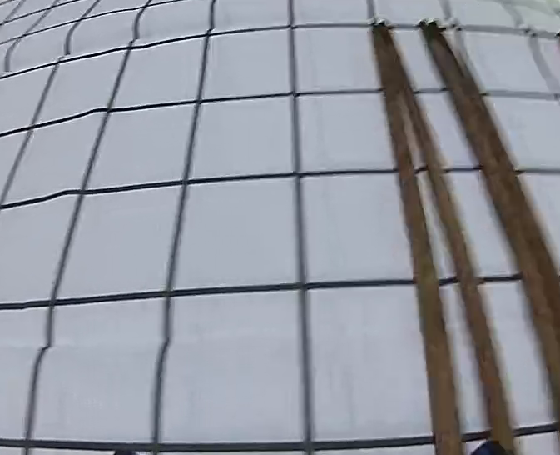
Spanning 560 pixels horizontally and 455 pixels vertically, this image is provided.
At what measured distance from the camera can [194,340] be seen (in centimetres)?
14.1

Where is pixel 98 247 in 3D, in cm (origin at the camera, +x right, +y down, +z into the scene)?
(-6.1, 0.5, 16.6)

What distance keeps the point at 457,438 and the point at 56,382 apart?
0.374 feet

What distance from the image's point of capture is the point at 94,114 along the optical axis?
0.213 meters

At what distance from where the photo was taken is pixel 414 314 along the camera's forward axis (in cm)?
14.1

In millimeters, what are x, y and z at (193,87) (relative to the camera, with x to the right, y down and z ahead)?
(-37, -62, 217)

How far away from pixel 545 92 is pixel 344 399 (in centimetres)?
16.7

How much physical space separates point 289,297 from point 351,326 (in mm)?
20

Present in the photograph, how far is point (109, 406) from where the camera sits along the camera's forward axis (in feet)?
0.427

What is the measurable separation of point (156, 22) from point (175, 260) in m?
0.160

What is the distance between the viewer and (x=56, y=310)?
0.152 metres

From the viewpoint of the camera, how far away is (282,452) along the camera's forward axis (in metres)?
0.120

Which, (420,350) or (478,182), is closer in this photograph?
(420,350)

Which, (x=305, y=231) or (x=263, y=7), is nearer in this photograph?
(x=305, y=231)

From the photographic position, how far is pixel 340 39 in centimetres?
23.2

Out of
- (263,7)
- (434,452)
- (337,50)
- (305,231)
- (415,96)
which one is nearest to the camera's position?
(434,452)

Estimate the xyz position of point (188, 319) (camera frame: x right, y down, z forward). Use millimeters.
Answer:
(-27, 26, 146)

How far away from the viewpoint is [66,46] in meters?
0.256

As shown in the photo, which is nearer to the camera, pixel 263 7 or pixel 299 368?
pixel 299 368

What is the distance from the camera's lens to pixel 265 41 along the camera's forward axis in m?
0.235

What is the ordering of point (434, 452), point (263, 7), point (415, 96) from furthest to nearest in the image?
1. point (263, 7)
2. point (415, 96)
3. point (434, 452)

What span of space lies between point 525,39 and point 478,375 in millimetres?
188

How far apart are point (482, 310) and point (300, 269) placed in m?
0.055
